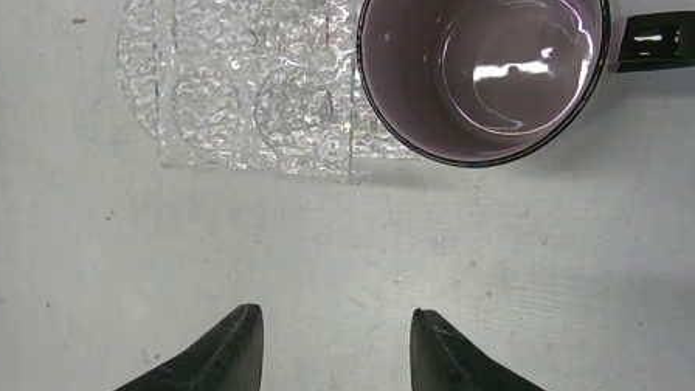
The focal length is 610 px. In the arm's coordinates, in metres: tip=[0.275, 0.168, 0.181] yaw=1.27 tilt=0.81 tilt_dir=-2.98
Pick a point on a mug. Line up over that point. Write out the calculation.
Mug: pixel (484, 42)
Spot straight below the gripper: (491, 229)
Offset right in the image ≈ -0.004 m
Offset up in the image ≈ 0.090 m
Image right, in the arm's axes = (cos(yaw), sin(yaw)) = (cos(1.27), sin(1.27)) = (0.296, 0.955)
Image up, in the arm's axes = (-sin(yaw), cos(yaw)) = (-0.955, 0.296)
Move = offset right · image right + offset up · image up = -0.004 · (0.296, 0.955) + 0.090 · (-0.955, 0.296) = (-0.087, 0.023) m
Goal = tip + move = (0.275, 0.168) + (-0.087, 0.023) = (0.188, 0.191) m
Distance to move = √((-0.087)² + 0.023²) = 0.090 m
Lined up before the move (within 0.02 m)? 0.090 ≥ 0.02, so no
